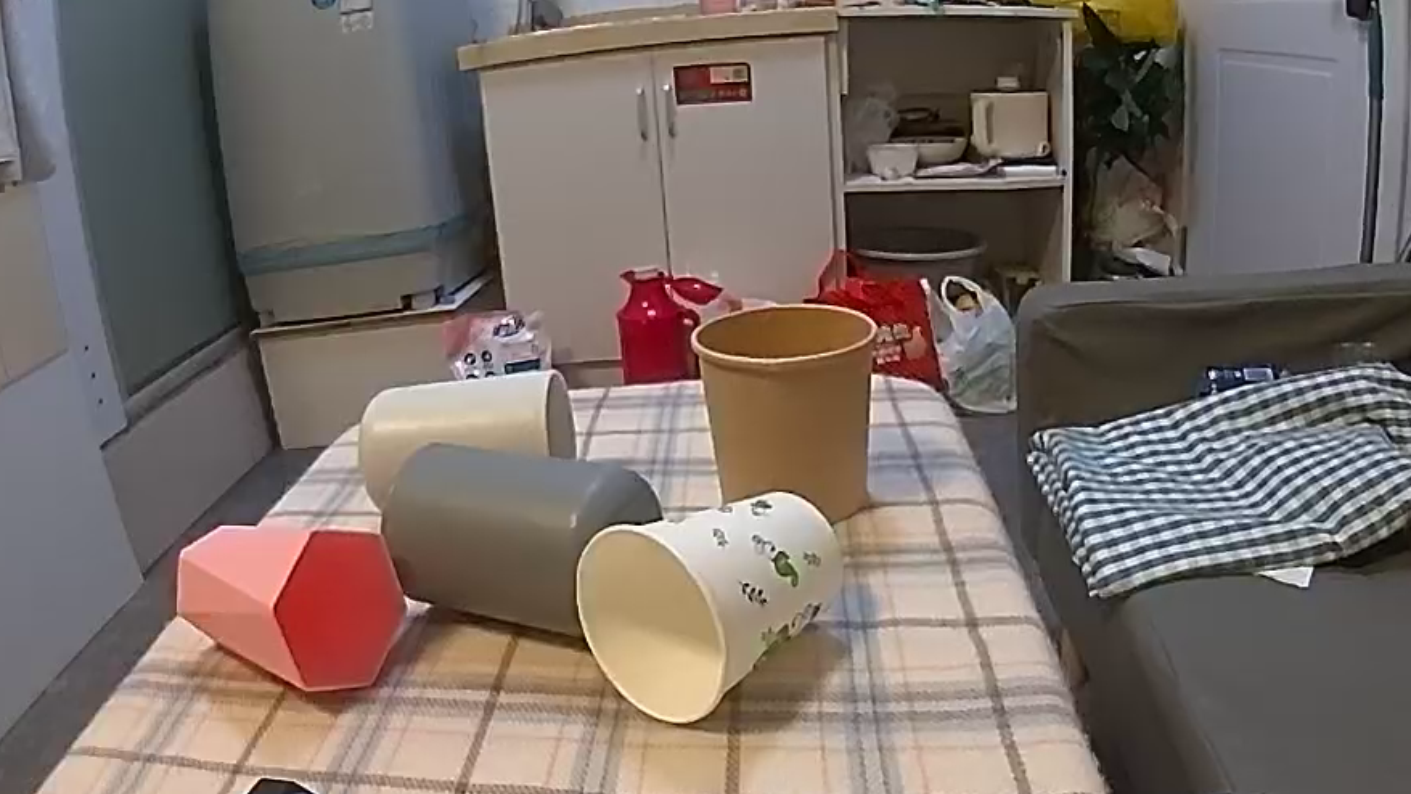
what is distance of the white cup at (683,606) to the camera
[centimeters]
I'd estimate 33.2 cm.
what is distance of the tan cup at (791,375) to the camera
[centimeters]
I'd estimate 42.9 cm.
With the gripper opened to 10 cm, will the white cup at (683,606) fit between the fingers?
yes
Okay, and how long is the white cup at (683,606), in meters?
Best guess, 0.097 m.
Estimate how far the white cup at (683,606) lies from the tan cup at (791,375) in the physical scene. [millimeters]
Just about 139 mm.
